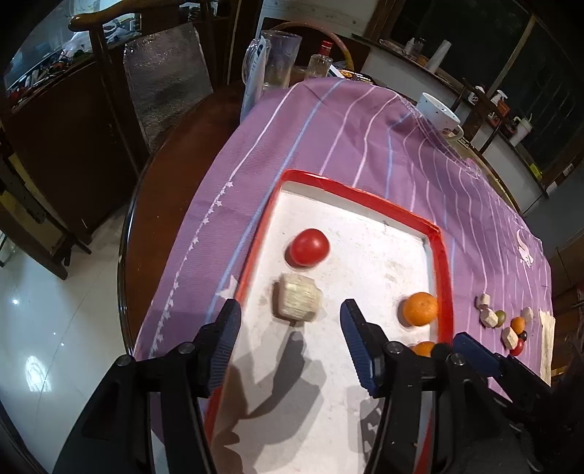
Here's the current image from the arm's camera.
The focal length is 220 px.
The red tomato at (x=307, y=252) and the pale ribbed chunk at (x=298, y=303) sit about 4.5 centimetres from each other.
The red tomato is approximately 4.1 centimetres in width.
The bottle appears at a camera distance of 40.4 centimetres.
